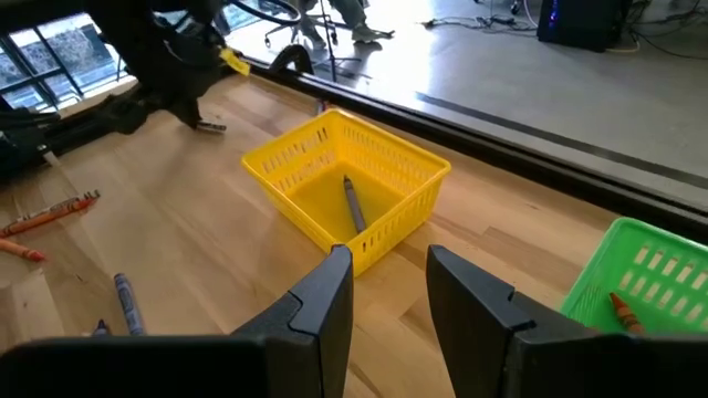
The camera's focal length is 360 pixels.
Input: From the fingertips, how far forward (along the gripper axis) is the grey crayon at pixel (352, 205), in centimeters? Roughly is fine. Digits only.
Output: 21
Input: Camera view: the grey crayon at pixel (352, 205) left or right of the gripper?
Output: left
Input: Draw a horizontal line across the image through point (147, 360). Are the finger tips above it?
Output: yes
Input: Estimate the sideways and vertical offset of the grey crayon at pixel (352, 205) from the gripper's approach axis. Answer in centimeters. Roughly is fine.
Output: 2 to the left, then 7 down
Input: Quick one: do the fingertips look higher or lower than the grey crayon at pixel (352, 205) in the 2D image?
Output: lower
